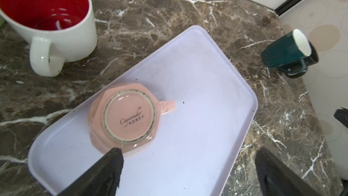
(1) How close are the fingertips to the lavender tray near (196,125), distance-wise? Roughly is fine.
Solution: 19 cm
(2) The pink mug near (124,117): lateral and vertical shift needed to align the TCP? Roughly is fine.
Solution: left: 6 cm, up: 0 cm
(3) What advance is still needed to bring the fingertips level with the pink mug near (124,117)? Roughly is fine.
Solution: 4 cm
